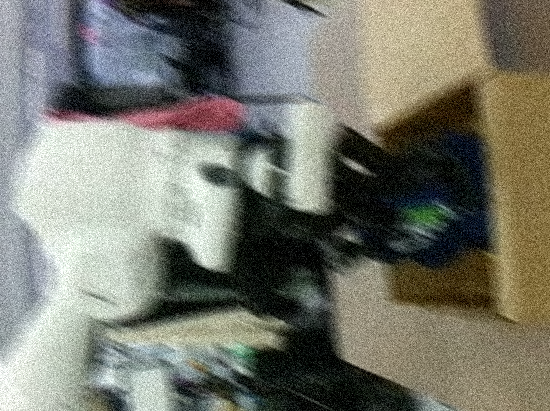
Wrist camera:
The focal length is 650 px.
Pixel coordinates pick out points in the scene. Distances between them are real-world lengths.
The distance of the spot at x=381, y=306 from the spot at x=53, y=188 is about 56 cm.
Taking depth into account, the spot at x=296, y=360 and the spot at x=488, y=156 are 239 cm apart.
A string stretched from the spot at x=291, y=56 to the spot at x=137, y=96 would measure 240 cm.
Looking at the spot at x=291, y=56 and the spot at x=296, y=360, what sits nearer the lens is the spot at x=296, y=360.
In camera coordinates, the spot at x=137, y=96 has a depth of 230 cm.
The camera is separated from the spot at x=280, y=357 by 276 cm.
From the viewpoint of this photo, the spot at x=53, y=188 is 48 cm away.
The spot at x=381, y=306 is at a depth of 92 cm.
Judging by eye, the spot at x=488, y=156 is 46 cm from the camera.
